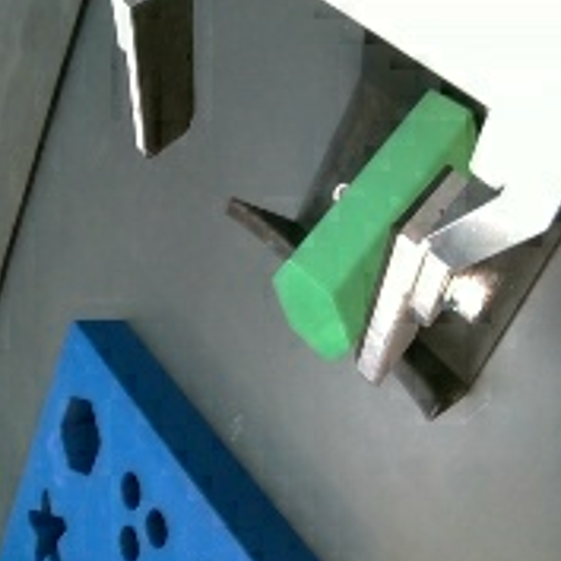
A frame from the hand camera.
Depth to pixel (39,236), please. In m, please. 0.435 m
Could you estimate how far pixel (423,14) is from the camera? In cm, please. 7.7 cm
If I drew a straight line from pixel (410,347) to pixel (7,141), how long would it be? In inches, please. 14.6 in
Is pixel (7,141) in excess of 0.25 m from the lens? Yep
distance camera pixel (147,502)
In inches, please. 11.6 in
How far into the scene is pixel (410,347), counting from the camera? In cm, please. 23.8 cm
